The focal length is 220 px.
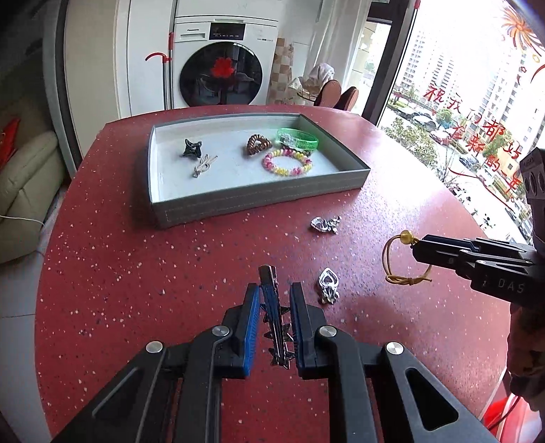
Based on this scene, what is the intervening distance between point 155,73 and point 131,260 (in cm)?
125.0

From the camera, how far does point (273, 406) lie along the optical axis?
11.6 centimetres

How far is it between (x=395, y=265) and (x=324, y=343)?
20.1cm

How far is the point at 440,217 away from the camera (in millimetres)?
316

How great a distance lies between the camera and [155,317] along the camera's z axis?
15.0 cm

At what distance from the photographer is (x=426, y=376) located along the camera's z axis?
0.04 meters

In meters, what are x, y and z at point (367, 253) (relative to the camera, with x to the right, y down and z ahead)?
(0.109, 0.036, 0.231)

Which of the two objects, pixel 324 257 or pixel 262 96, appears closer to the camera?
pixel 324 257

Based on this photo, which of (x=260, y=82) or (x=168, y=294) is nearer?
(x=168, y=294)

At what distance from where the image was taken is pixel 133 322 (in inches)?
5.56

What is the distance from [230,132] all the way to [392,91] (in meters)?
1.21

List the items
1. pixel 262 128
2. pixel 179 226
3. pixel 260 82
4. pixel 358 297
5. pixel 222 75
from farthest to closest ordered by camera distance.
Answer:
pixel 260 82 → pixel 222 75 → pixel 262 128 → pixel 179 226 → pixel 358 297

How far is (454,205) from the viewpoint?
0.37 metres

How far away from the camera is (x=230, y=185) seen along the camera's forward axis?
10.54 inches

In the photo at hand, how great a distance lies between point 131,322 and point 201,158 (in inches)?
9.50

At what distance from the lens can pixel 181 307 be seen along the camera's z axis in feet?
0.53

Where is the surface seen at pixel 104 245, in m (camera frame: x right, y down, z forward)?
(-0.184, 0.023, 0.185)

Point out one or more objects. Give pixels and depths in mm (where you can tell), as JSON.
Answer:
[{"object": "grey rectangular tray", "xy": [237, 200], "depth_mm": 229}, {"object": "round table", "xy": [167, 274], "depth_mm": 179}, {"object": "blue star-studded hair clip", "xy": [274, 316], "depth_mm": 109}, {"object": "small silver bow clip", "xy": [203, 165], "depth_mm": 290}, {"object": "green translucent bangle", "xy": [297, 138]}, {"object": "brown spiral hair tie", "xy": [257, 144]}]
